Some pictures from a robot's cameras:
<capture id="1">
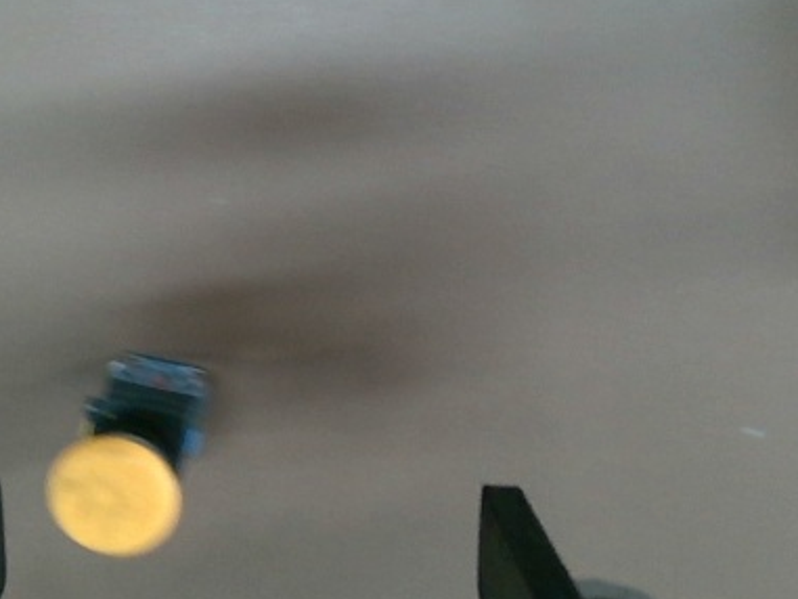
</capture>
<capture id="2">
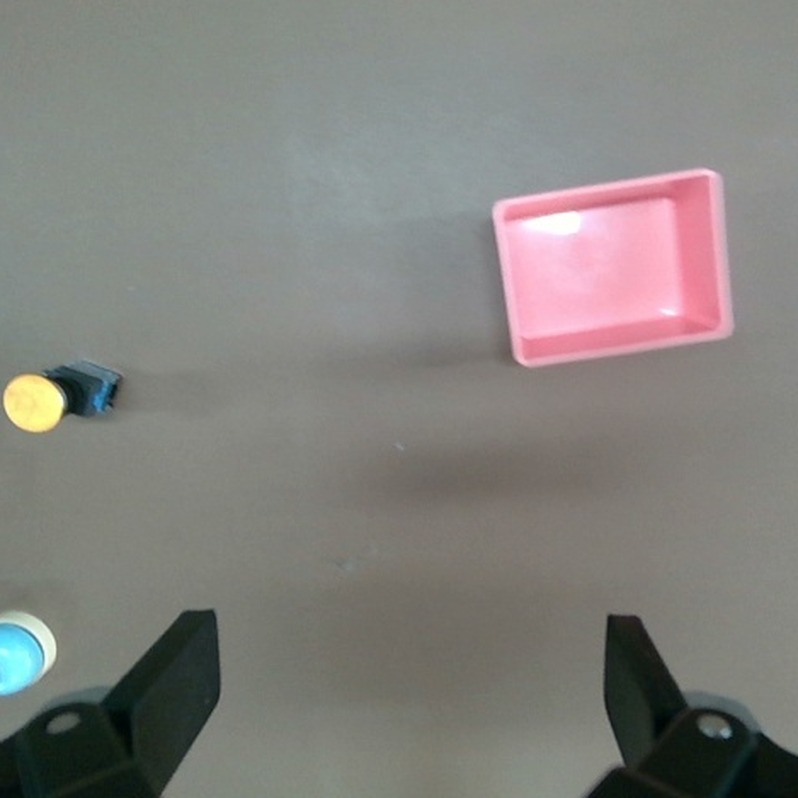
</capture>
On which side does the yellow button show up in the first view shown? left
